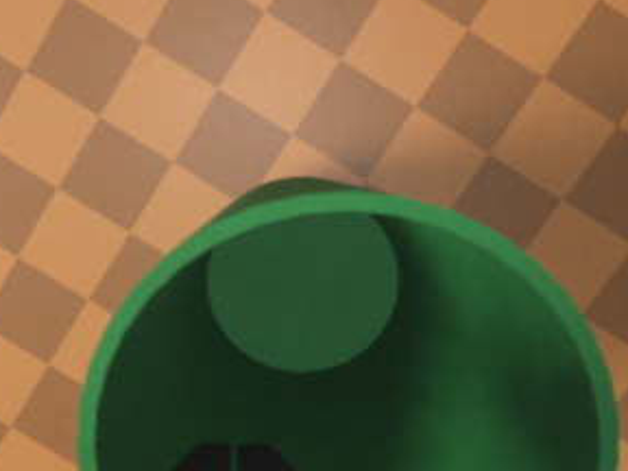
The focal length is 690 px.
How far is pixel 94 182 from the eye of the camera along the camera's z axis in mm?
195

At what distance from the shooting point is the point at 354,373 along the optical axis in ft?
0.669

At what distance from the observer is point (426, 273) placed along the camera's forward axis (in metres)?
0.181

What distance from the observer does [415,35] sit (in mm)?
193

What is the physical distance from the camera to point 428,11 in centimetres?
19.2

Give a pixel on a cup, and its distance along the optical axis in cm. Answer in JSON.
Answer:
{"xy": [365, 378], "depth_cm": 20.0}

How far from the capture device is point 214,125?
0.637ft
